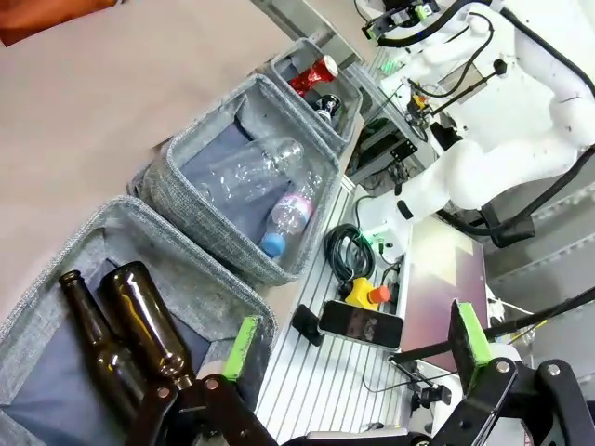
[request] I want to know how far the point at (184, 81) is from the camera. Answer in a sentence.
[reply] The range from the camera to the point at (184, 81) is 0.528 m.
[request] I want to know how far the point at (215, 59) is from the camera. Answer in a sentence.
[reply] The range from the camera to the point at (215, 59) is 0.607 m.
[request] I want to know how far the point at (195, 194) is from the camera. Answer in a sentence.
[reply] The range from the camera to the point at (195, 194) is 0.336 m.
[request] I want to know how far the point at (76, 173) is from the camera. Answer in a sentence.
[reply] The range from the camera to the point at (76, 173) is 0.343 m.
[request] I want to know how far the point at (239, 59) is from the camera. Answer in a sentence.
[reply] The range from the camera to the point at (239, 59) is 0.667 m.
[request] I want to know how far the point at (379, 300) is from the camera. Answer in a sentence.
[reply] The range from the camera to the point at (379, 300) is 0.750 m.
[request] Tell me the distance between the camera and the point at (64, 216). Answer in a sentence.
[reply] The point at (64, 216) has a depth from the camera of 0.317 m.
